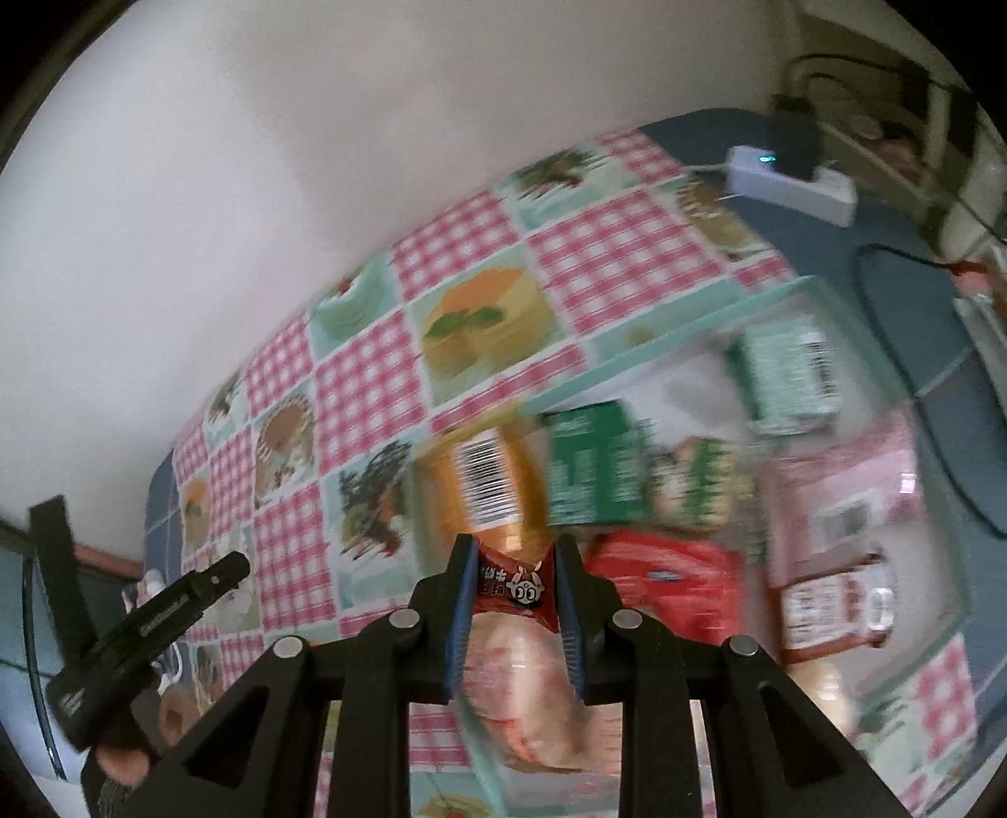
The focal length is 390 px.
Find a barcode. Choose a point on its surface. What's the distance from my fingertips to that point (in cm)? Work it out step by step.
Where the fingertips would meet: pixel (513, 550), depth ~ 12.9 cm
Barcode: pixel (488, 489), depth ~ 19.3 cm
Ahead = object depth - fingertip depth = 19.3 - 12.9 = 6.4 cm
Right of the fingertips ~ -1.2 cm
Down from the fingertips ~ -1.3 cm
Distance = sqrt(ahead**2 + right**2 + down**2) = sqrt(6.4**2 + (-1.2)**2 + (-1.3)**2) = 6.6 cm
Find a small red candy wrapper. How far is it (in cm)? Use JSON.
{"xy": [511, 586], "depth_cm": 10.7}
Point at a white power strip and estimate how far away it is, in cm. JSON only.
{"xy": [753, 166], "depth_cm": 21.2}
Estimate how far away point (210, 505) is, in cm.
40.3
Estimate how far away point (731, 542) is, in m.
0.169
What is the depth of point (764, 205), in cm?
22.8
